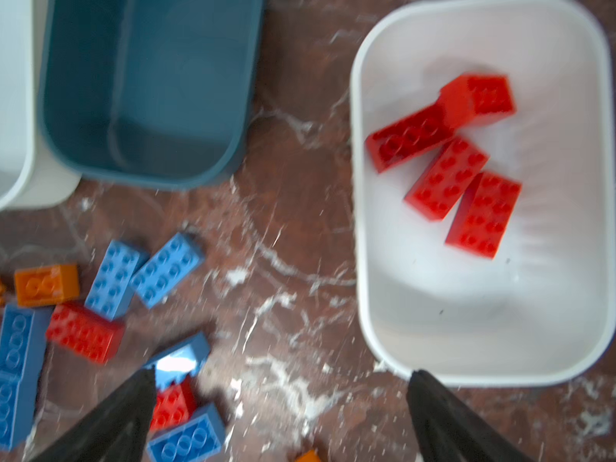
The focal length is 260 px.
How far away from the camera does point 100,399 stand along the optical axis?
243 mm

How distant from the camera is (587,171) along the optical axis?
0.653ft

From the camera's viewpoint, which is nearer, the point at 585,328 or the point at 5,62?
the point at 585,328

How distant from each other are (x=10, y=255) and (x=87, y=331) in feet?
0.421

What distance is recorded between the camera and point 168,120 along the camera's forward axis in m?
0.244

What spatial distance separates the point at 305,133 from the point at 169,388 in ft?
0.850

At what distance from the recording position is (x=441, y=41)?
0.222 m

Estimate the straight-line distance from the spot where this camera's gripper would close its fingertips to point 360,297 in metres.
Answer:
0.105

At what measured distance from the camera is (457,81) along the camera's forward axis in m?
0.210

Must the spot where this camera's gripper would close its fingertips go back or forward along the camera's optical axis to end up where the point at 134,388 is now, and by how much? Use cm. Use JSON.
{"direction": "back", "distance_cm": 1.8}

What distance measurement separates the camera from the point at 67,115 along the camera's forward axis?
19.9 centimetres

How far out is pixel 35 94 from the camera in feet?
0.602

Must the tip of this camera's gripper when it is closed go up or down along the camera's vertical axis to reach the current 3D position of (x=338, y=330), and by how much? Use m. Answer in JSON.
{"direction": "down", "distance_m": 0.038}

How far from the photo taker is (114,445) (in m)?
0.065

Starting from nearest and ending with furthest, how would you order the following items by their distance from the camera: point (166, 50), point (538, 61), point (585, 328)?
point (585, 328) → point (538, 61) → point (166, 50)

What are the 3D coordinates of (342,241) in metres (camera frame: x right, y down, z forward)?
(0.031, 0.009, 0.252)

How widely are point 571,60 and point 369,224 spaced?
169 mm

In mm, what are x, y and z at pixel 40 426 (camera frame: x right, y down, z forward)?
(-282, 193, 240)

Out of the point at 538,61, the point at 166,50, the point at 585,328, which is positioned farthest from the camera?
the point at 166,50

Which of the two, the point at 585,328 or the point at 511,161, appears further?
the point at 511,161

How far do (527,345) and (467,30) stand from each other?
0.225 m

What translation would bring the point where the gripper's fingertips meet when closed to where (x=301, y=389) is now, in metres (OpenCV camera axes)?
(0.005, 0.091, 0.157)

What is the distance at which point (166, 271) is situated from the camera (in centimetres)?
22.7

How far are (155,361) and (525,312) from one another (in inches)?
12.38

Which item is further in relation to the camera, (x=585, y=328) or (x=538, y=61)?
(x=538, y=61)

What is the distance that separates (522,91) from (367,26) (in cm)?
14.2

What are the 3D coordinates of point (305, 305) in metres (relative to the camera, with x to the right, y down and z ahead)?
(-0.004, 0.067, 0.251)
